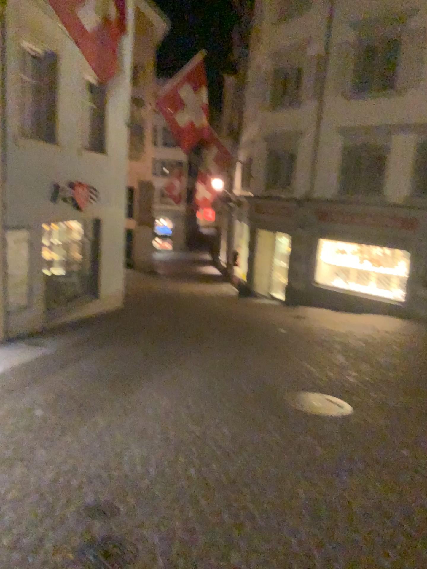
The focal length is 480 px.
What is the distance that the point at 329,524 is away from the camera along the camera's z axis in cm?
285

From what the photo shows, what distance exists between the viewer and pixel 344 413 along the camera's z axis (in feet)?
15.9

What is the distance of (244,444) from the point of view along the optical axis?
13.1 feet

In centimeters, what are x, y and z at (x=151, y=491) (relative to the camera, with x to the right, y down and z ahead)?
(-40, 139, 312)

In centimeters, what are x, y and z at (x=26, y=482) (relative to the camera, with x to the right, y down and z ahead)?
(-122, 134, 313)

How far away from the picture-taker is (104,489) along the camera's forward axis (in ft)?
10.2

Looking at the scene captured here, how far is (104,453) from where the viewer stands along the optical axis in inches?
144

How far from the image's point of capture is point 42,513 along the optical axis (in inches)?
109

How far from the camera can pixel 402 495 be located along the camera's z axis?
328cm

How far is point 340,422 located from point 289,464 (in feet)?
3.78

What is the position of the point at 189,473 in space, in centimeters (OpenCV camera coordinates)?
(-17, 140, 341)

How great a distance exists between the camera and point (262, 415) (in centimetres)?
466

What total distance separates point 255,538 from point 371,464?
1499 millimetres

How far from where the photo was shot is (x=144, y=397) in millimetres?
4941
